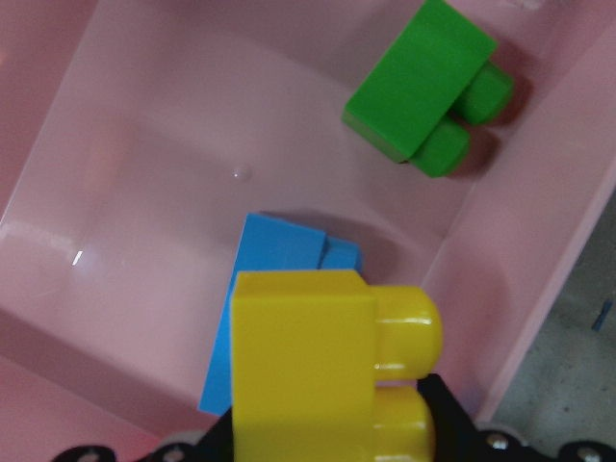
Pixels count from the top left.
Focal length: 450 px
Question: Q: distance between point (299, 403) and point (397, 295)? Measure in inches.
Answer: 1.7 in

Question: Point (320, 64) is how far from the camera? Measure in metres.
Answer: 0.230 m

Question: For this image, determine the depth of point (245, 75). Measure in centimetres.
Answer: 23.1 cm

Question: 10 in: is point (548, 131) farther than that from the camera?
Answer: no

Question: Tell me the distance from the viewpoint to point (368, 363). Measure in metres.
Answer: 0.117 m

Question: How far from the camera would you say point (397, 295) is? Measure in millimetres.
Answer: 136 mm

